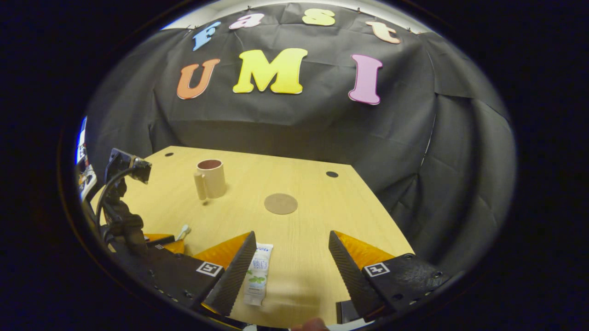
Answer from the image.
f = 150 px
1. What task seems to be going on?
Picking up a tube of toothpaste
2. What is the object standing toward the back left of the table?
It is a light-coloured mug.
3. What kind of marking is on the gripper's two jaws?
Each jaw has a square black-and-white marker on it.
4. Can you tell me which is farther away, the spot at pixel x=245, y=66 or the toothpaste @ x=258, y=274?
spot at pixel x=245, y=66
